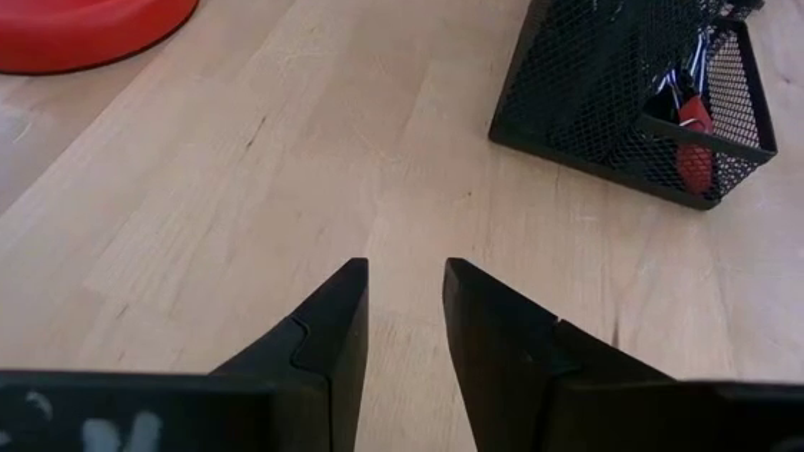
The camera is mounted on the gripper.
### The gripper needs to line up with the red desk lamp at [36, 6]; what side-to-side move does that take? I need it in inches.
6.5 left

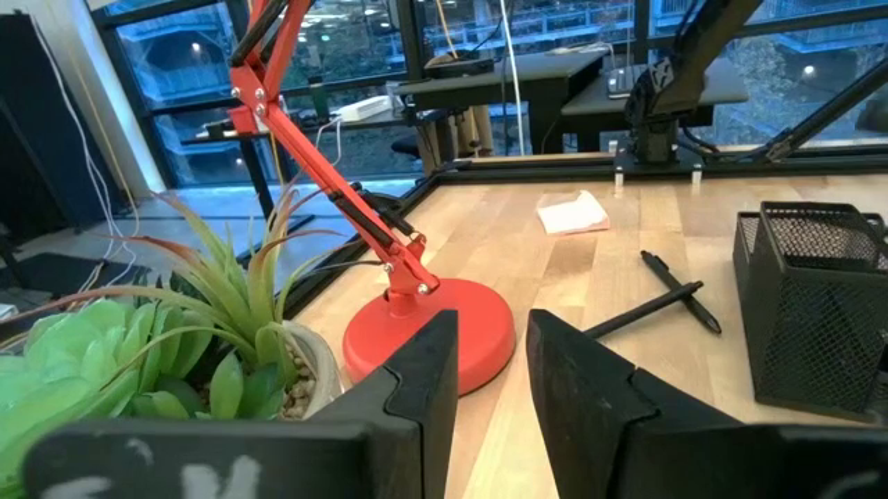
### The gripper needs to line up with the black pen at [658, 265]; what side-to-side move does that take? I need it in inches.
8.0 right

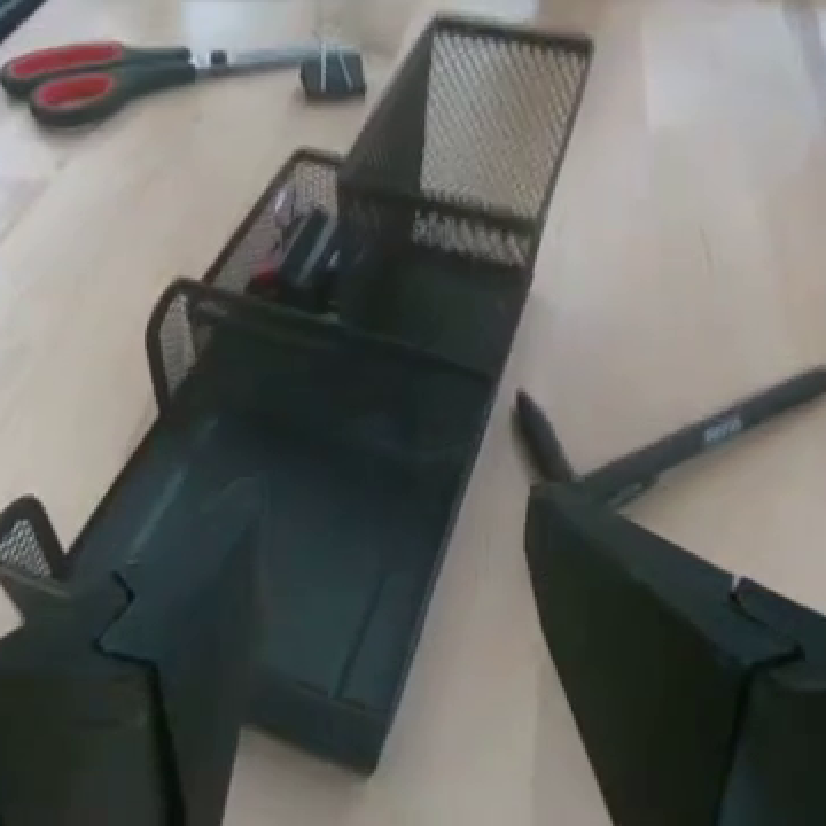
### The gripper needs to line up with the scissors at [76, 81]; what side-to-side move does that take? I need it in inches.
5.6 left

